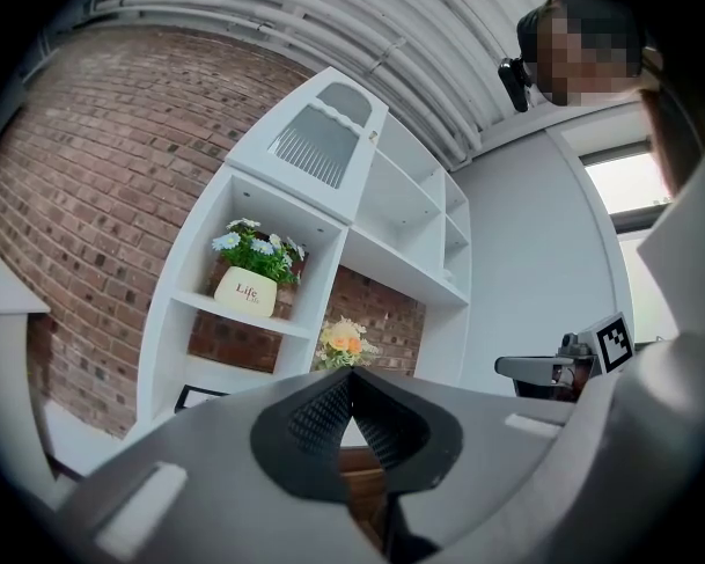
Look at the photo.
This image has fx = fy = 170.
Check: the spot at (214, 206) nearer than 19 centimetres to camera? Write 1 for yes and 0 for no.
0
Check: the spot at (448, 312) nearer than 50 centimetres to camera? Write 1 for yes and 0 for no.
0
Check: the spot at (321, 196) nearer than 20 centimetres to camera? Write 1 for yes and 0 for no.
0
Check: the spot at (227, 181) nearer than 18 centimetres to camera? Write 1 for yes and 0 for no.
0
Check: the spot at (196, 206) nearer than 10 centimetres to camera? Write 1 for yes and 0 for no.
0
Check: the spot at (361, 173) nearer than 20 centimetres to camera? Write 1 for yes and 0 for no.
0
How much distance separates the camera from the spot at (323, 187) in cm? Round it.
around 35 centimetres
